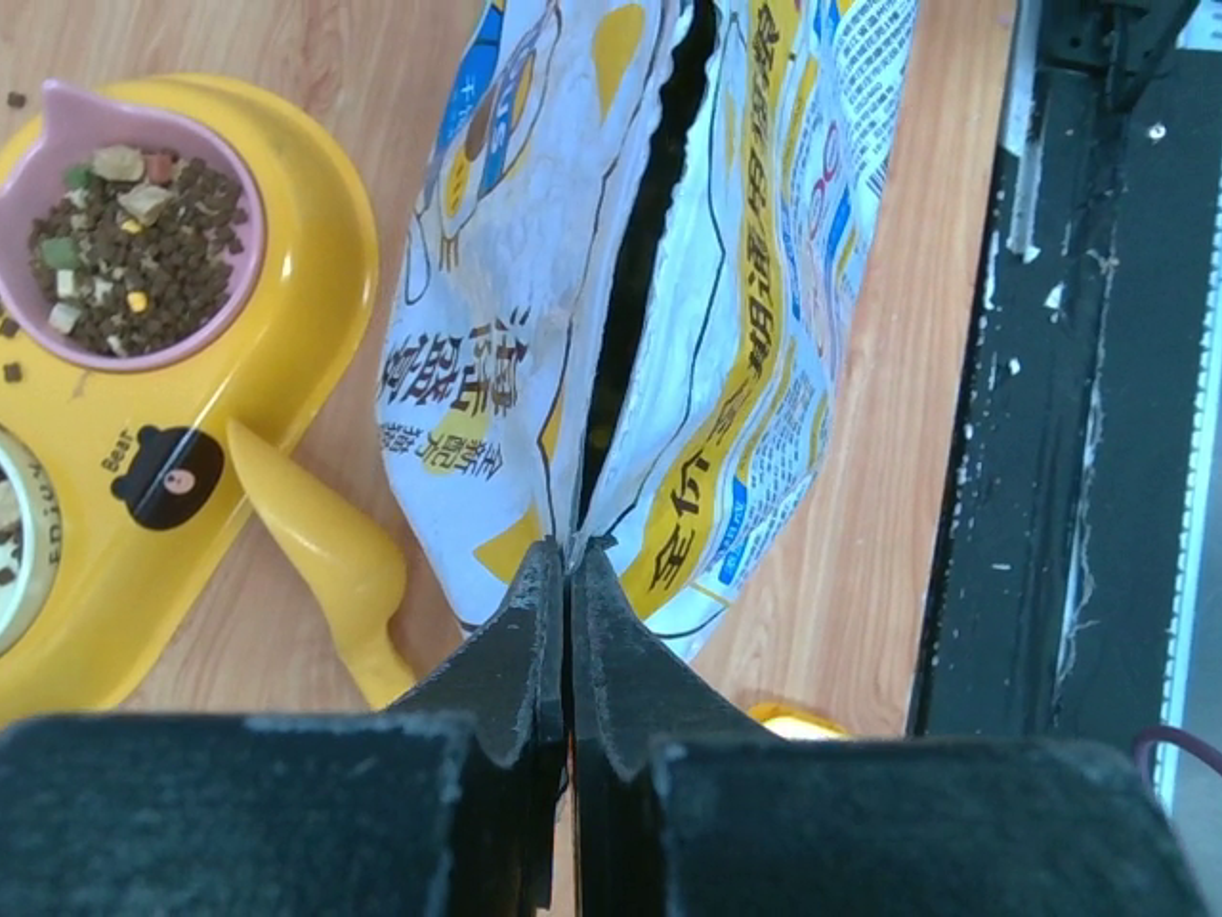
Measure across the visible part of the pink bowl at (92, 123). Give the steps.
Actual size ≈ 12.6 cm
Edge pixels: (34, 337), (197, 125)
Apparent size = sqrt((197 - 34)^2 + (337 - 125)^2) = 267 px
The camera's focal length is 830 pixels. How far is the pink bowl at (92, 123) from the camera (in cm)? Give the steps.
Depth = focal length * actual size / apparent size = 830 * 12.6 / 267 = 39.2 cm
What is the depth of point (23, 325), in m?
0.378
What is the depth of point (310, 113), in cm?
43.9
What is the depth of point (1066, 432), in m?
0.428
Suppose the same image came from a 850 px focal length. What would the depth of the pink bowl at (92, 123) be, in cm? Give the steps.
Depth = focal length * actual size / apparent size = 850 * 12.6 / 267 = 40.1 cm
